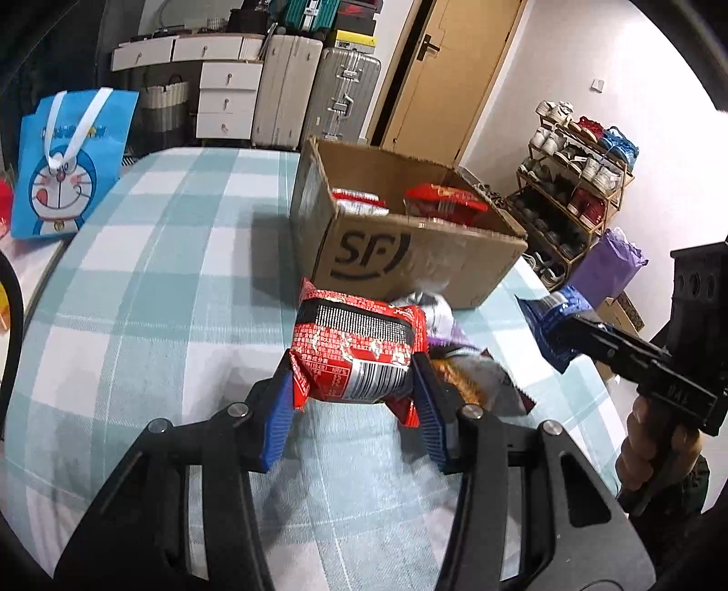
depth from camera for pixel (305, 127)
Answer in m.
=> Roughly 1.490 m
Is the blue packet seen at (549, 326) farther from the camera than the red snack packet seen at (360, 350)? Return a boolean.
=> True
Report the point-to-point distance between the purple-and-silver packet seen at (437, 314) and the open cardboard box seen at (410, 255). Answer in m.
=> Roughly 0.053 m
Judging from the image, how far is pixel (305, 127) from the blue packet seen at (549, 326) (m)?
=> Roughly 1.714 m
